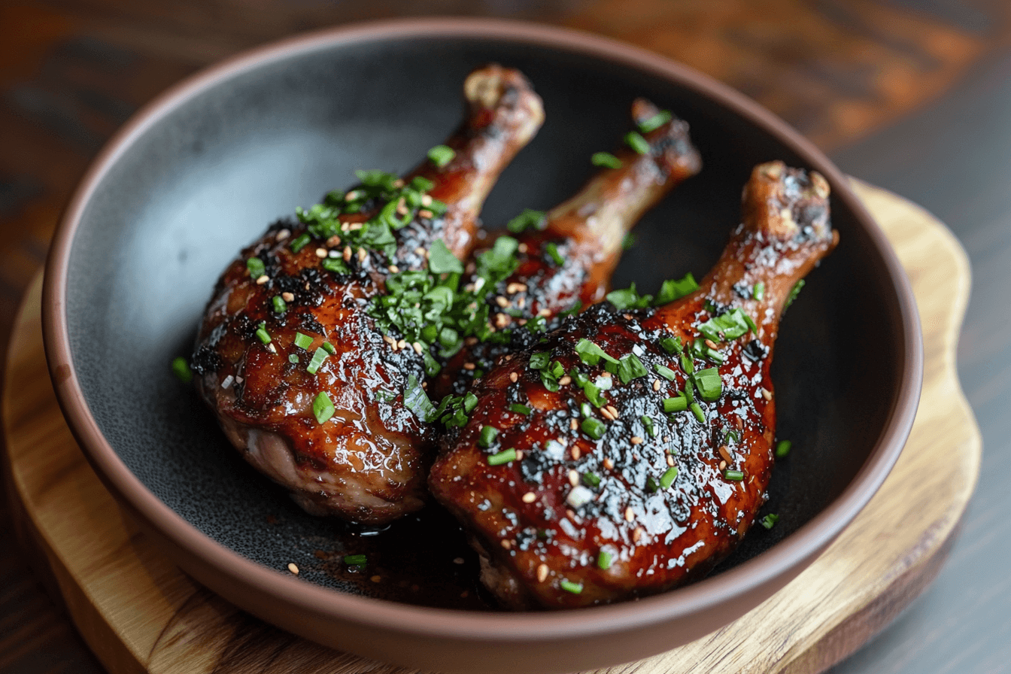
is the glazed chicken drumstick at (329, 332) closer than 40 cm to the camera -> Yes.
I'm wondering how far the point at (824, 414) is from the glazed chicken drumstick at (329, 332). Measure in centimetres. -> 13.1 cm.
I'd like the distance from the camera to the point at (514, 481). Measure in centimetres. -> 26.3 cm.
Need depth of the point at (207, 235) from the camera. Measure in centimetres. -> 35.3 cm.
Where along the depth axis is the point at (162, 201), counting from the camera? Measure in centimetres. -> 34.2 cm.
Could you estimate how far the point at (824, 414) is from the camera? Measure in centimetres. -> 31.2 cm.
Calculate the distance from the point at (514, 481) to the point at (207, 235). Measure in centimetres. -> 14.3 cm.
